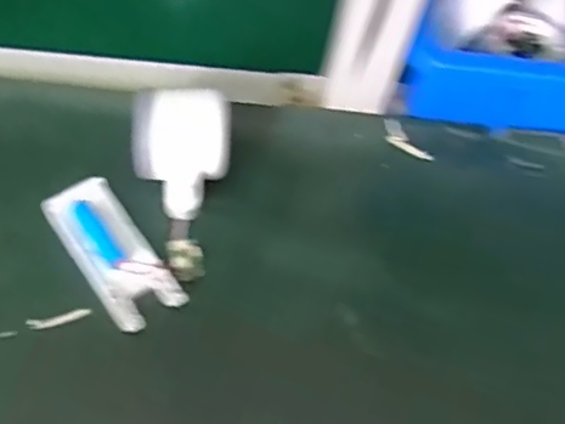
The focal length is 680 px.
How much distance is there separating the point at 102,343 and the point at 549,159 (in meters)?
0.326

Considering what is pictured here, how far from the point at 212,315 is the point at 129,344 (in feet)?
0.170

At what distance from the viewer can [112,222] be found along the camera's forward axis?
42.1 cm

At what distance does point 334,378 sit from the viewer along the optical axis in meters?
0.416

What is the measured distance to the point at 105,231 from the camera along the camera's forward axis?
0.417 metres

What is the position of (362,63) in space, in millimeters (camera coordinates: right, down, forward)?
(48, -93, 441)

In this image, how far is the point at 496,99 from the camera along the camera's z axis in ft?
1.523

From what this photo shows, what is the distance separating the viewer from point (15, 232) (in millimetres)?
421

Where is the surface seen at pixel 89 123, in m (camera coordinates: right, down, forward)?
(-0.140, -0.064, 0.479)

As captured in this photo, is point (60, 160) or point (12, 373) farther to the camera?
point (60, 160)

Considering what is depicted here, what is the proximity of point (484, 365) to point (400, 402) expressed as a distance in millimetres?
54

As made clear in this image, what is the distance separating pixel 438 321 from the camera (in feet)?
1.413

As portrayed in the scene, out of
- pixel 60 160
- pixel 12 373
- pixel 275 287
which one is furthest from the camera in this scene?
pixel 60 160

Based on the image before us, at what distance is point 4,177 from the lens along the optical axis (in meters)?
0.439

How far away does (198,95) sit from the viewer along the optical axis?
0.418 m

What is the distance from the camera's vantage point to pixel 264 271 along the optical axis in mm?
416

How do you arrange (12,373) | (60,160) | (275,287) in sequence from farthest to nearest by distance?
(60,160)
(275,287)
(12,373)

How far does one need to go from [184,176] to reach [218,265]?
0.059 meters

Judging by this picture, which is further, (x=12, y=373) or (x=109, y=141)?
(x=109, y=141)

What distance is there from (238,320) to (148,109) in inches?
5.44

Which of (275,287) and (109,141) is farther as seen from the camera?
(109,141)

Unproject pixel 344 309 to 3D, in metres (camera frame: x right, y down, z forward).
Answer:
(0.036, 0.060, 0.426)

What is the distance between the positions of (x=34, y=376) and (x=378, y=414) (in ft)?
0.668
